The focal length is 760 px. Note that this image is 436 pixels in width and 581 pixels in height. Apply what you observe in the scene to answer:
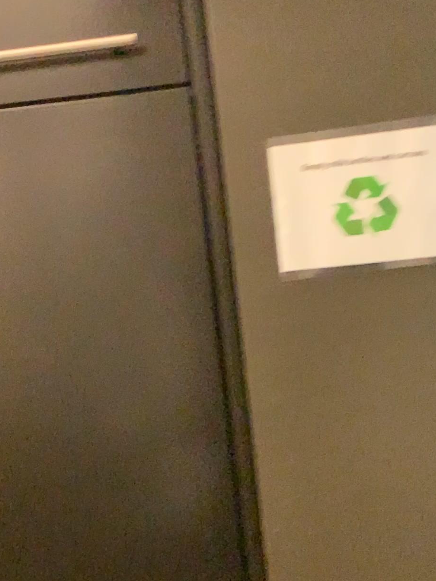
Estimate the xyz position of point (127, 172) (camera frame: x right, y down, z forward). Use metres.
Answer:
(-0.10, -0.13, 0.83)

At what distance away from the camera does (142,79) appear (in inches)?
32.2

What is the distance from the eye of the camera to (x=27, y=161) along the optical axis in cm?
83

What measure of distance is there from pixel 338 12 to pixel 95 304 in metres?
0.40

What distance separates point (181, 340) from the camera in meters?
0.84

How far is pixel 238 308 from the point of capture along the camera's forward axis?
834 mm

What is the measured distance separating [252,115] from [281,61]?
6 centimetres

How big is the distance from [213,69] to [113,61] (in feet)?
0.36

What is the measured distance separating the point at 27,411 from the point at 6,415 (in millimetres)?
26

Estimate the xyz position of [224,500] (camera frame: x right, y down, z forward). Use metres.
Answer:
(0.01, 0.24, 0.86)

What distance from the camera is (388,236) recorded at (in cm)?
80

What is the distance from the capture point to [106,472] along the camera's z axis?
2.83ft

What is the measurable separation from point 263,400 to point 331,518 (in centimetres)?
15

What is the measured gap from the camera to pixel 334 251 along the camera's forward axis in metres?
0.81

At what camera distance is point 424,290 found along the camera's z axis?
81cm

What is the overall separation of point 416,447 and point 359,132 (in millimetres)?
346

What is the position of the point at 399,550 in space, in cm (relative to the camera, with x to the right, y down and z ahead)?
(20, 29, 84)

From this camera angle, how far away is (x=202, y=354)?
0.84 m
